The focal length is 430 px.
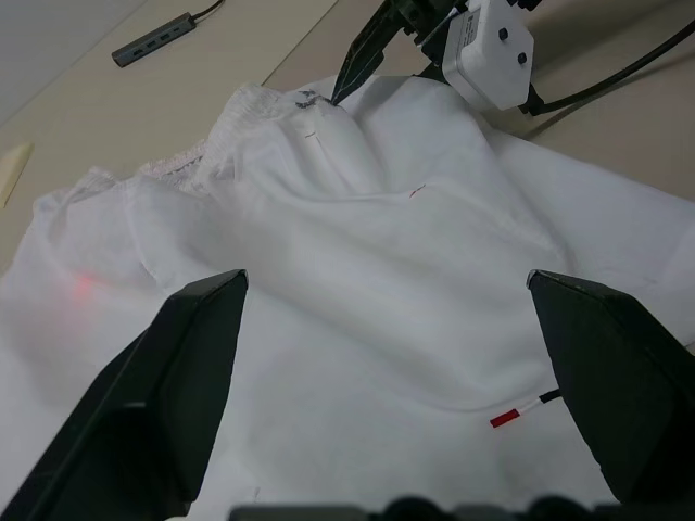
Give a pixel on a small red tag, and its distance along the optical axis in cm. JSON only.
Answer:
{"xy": [502, 417], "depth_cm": 18.0}

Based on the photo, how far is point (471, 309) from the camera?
20.3 cm

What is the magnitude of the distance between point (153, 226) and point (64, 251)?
115 millimetres

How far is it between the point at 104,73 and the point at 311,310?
1.695 feet

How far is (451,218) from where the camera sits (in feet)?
0.72

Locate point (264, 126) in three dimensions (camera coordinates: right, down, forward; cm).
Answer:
(-5.3, -9.2, 28.7)

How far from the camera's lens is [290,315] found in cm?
20.8

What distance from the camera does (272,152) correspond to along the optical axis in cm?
27.8

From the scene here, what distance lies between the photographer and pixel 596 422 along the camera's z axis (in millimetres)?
76

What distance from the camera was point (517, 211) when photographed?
21.1cm

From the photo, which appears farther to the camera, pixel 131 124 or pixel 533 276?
pixel 131 124

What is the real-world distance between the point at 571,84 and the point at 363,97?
13.8cm

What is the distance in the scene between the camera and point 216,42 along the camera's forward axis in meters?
0.49

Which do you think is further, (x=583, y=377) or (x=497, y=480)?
(x=497, y=480)

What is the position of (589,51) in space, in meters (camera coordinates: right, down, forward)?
(0.166, -0.142, 0.281)

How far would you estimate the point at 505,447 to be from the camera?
0.17 m
